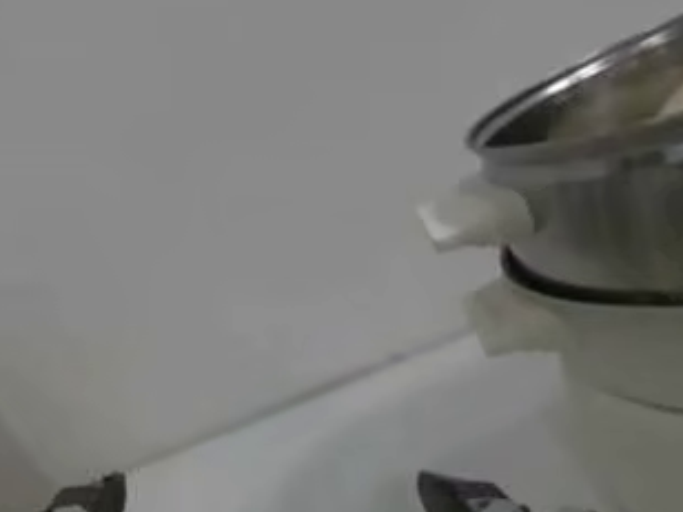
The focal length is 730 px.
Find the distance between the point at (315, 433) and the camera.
roughly 64.6 cm
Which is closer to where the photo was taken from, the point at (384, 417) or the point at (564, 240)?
the point at (564, 240)
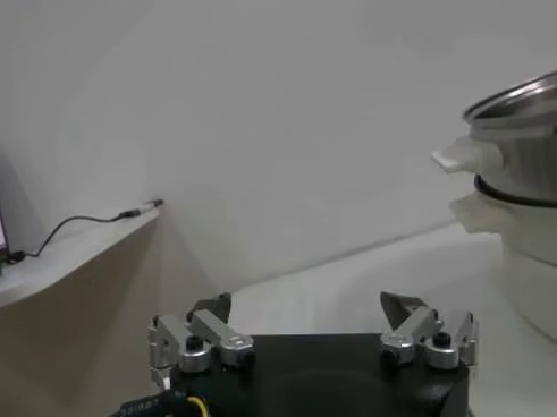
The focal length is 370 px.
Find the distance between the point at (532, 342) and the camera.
roughly 34.6 cm
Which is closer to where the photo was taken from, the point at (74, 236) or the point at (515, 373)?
the point at (515, 373)
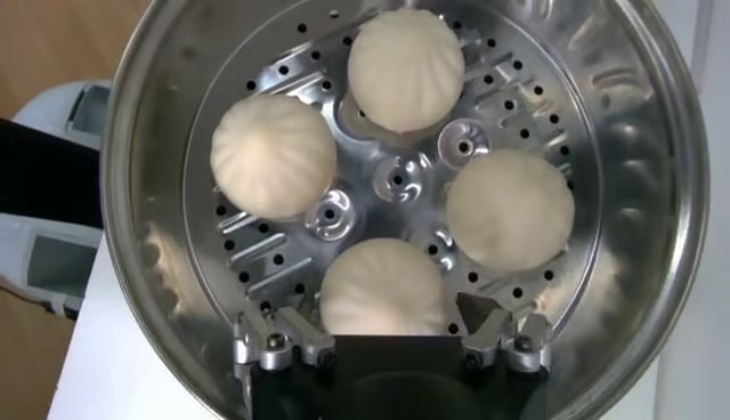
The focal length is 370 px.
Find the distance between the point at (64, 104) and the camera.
roughly 91.7 cm
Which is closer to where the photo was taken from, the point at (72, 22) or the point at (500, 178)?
the point at (500, 178)
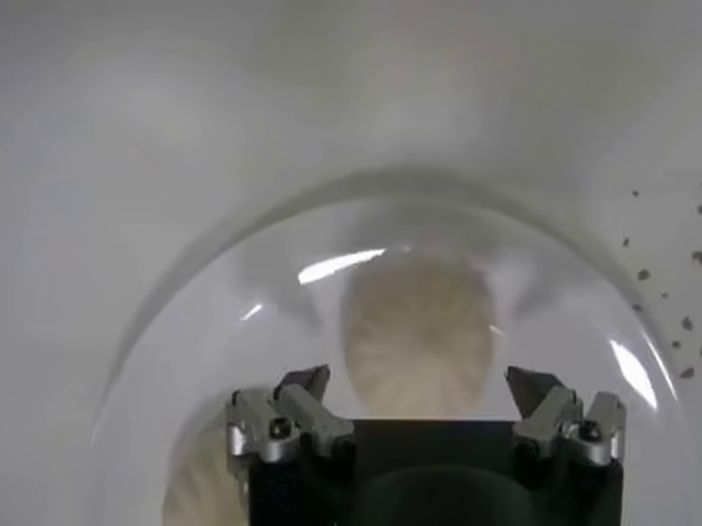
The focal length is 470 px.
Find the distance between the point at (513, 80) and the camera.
roughly 27.7 cm
